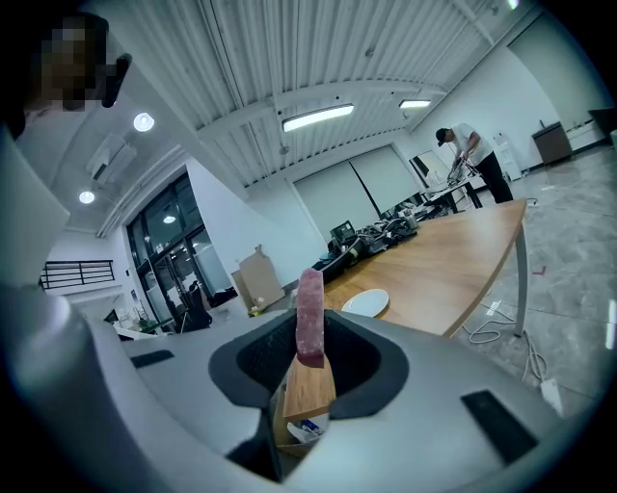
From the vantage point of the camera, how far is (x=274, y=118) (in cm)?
182.3

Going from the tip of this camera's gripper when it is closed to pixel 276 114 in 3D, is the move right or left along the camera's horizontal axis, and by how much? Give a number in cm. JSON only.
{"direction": "left", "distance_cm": 45.9}

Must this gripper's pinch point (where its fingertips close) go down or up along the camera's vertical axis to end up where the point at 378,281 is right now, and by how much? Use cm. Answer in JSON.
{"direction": "down", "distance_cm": 9.8}

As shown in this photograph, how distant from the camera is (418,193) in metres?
3.959

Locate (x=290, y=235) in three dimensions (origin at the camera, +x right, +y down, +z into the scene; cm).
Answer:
(-47.9, -17.4, 341.8)

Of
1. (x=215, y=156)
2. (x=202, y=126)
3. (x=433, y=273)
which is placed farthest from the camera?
(x=215, y=156)

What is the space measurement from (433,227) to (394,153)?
183.91 inches

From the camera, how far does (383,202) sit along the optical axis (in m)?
3.800

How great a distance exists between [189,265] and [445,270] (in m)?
5.099

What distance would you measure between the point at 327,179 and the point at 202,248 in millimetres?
4011

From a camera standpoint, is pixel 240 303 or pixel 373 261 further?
pixel 240 303

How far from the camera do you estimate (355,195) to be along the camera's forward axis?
376.8cm

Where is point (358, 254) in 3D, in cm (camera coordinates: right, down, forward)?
(28.8, 7.3, 86.4)

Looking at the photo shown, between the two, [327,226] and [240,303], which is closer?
[240,303]

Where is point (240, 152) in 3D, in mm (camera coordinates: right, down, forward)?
(-1221, -1568, 2151)

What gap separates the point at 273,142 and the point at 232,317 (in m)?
3.650

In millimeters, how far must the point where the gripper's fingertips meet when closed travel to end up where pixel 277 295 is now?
3286

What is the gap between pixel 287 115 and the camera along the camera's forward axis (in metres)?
1.857

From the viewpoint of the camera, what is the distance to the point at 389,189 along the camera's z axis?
3820 mm

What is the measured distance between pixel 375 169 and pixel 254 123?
3442mm

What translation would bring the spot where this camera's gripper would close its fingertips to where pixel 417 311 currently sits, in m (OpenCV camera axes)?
(0.252, 0.105, 0.166)

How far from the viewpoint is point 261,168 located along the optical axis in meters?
2.952

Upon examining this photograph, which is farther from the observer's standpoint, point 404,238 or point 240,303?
point 240,303

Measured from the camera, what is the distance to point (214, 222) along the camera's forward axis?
10.815ft

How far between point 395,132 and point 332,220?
3818 mm

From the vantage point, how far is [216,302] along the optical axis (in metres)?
2.921

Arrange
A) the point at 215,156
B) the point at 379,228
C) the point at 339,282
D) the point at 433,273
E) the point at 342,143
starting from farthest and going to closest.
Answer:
1. the point at 342,143
2. the point at 215,156
3. the point at 379,228
4. the point at 339,282
5. the point at 433,273
